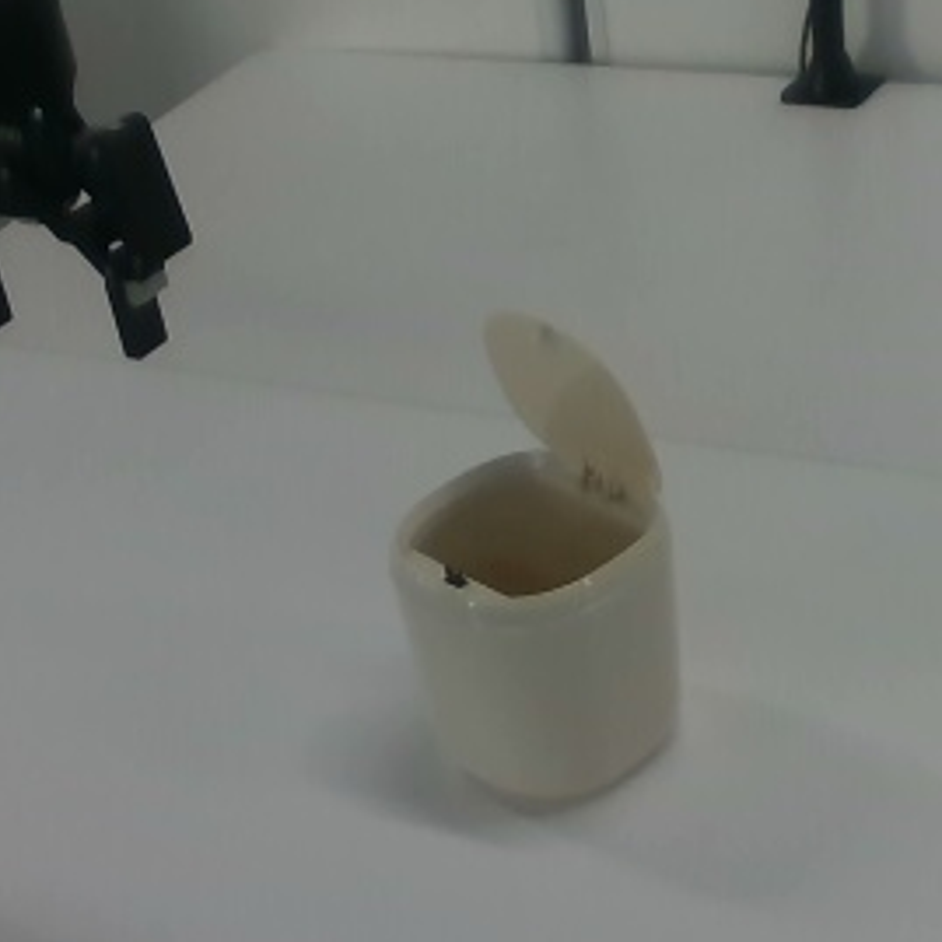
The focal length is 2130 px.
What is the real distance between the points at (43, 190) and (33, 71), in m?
0.050
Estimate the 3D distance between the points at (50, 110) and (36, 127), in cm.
0.9
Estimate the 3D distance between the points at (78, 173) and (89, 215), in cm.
1.9
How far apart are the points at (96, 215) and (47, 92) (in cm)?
5.5
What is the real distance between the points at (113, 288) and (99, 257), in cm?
1.5
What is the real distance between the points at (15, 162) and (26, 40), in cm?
5.4
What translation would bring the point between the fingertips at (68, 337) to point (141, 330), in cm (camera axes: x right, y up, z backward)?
3.9, 0.0, 3.8
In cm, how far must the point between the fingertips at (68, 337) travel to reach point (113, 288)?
6.0
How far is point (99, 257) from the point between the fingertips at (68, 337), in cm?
6.9
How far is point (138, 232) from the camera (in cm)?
86.1
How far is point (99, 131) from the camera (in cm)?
85.0
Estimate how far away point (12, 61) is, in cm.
84.1
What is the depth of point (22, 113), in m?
0.859
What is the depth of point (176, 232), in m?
0.879
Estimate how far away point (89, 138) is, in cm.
84.6
